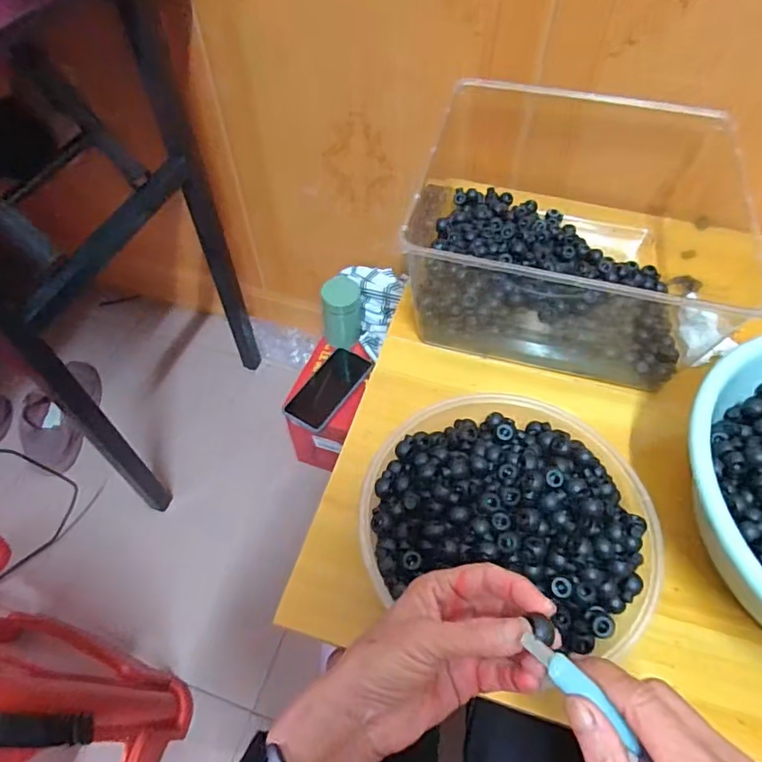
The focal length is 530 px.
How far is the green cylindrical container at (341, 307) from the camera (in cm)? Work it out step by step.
Edge pixels: (340, 274), (346, 349)
Physical size ≈ 13.2 cm
Apparent size = √((346 - 340)² + (349 - 274)²) = 75 px
Depth = focal length · physical size / apparent size = 530 · 13.2 / 75 = 93.3 cm
